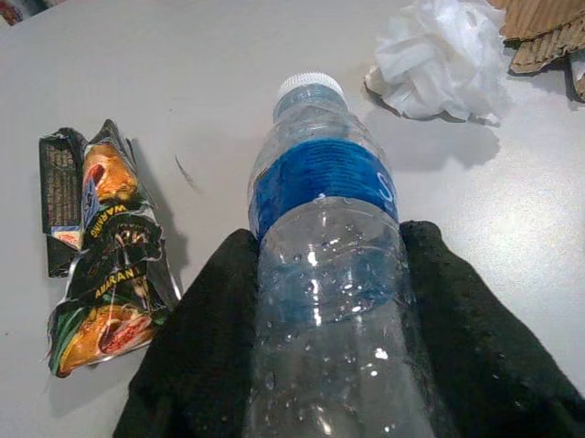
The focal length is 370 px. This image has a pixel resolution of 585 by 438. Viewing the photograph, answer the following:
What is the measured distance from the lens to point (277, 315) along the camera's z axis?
2.97 inches

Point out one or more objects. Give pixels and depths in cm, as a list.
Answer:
- flattened dark snack wrapper (96, 246): 15.1 cm
- crumpled white tissue (442, 58): 16.5 cm

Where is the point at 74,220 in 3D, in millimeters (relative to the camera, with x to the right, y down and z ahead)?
(-102, 2, 174)

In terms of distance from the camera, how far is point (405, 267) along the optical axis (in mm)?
80

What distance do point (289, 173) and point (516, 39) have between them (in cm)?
17.2

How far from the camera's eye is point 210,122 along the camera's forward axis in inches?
9.13

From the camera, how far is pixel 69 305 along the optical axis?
141 mm

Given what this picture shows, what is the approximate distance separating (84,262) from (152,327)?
4.3cm

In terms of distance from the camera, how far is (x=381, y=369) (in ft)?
0.215

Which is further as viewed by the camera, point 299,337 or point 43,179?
point 43,179

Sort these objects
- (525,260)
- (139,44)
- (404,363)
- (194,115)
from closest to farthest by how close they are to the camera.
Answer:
(404,363), (525,260), (194,115), (139,44)

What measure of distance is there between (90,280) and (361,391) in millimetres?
120

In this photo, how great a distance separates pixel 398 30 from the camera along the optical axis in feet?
0.554

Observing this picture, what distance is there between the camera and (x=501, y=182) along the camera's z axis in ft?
0.504

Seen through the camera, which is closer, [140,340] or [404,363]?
[404,363]

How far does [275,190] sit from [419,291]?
0.043 m

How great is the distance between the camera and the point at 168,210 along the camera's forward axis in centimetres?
19.7

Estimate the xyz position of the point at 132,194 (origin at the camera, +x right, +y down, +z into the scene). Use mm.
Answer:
(-72, -10, 167)
